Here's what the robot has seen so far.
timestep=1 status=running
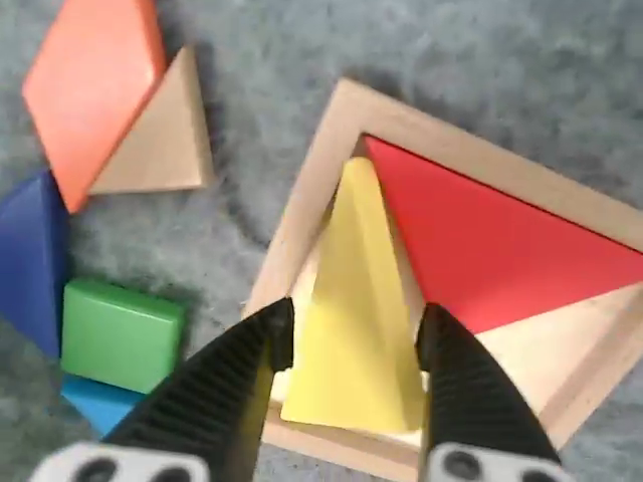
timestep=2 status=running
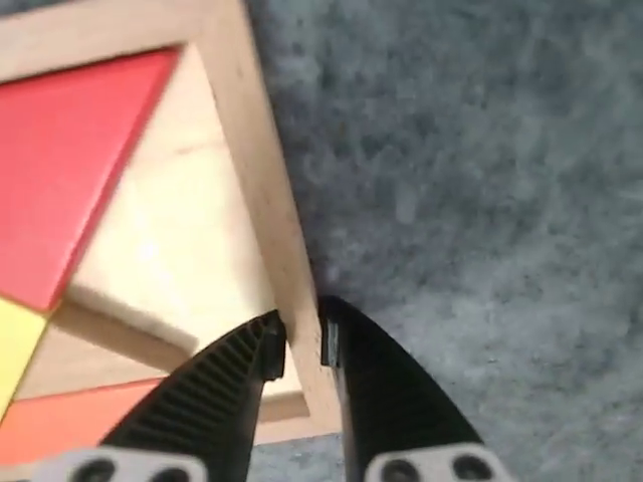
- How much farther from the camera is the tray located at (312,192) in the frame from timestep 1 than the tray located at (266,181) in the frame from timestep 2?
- 0.03 m
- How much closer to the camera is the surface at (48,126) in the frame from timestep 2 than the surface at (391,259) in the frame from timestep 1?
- 0.02 m
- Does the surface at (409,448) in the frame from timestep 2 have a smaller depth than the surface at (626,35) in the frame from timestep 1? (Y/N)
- Y
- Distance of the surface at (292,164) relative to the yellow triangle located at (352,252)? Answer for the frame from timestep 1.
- about 0.03 m
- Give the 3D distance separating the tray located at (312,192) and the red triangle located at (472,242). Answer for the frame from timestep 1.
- about 0.05 m
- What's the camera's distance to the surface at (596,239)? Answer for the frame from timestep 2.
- about 0.11 m
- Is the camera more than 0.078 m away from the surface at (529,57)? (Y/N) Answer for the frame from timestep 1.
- Y
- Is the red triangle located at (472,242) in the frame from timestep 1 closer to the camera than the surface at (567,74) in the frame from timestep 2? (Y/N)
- N
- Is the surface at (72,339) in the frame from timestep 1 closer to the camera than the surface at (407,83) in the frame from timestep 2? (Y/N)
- N
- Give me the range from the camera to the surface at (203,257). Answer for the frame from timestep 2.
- about 0.12 m
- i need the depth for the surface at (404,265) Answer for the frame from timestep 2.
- about 0.11 m
